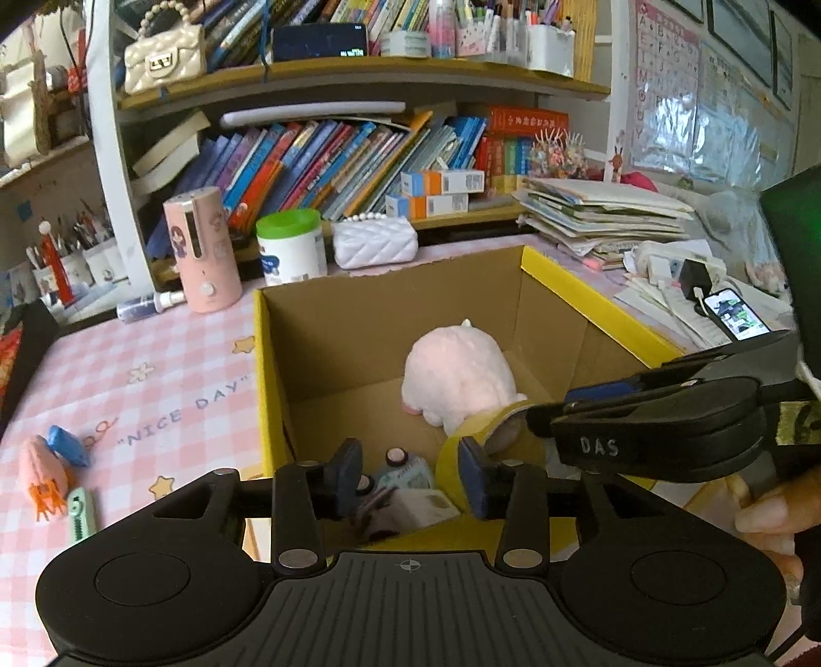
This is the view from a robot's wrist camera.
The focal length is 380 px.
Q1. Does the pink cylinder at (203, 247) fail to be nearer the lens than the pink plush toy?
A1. Yes

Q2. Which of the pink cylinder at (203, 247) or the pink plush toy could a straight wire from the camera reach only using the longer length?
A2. The pink cylinder

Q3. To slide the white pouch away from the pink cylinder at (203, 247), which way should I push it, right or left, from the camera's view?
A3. Right

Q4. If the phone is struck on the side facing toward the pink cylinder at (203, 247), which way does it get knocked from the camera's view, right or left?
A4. Right

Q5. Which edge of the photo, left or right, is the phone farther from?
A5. Left

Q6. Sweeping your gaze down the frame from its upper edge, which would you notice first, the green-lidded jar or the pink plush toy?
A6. The green-lidded jar

